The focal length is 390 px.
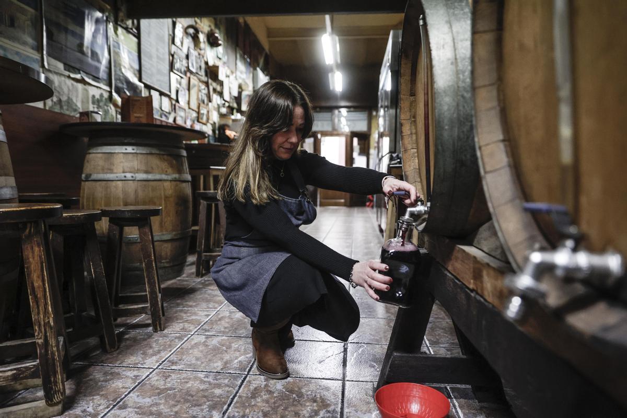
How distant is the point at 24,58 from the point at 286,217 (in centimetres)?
259

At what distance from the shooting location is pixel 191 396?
1.62 metres

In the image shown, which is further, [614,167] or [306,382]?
[306,382]

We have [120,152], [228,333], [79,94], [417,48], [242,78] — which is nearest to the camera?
[417,48]

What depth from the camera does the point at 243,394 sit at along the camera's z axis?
1.64 metres

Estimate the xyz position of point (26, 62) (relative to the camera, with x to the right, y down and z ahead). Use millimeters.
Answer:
(-2109, -1075, 2875)

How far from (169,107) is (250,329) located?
152 inches

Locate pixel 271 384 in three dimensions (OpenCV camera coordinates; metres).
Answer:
(-0.19, 0.77, 1.72)

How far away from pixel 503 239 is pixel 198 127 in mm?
6122

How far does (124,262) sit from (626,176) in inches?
120

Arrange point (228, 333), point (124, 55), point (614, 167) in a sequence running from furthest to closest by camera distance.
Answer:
point (124, 55) > point (228, 333) > point (614, 167)

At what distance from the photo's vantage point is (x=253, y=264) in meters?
1.74

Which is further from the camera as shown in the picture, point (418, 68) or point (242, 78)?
point (242, 78)

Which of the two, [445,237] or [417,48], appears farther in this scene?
[417,48]

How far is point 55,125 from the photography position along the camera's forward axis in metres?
3.05

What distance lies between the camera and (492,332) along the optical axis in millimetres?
795

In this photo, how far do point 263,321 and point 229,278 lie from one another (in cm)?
25

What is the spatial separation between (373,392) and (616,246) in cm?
140

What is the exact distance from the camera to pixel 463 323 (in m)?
0.95

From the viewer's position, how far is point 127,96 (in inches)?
147

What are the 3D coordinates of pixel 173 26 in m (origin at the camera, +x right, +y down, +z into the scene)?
(-1.92, -2.50, 5.36)

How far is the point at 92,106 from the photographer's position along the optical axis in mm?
3650

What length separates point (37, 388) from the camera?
1700 millimetres
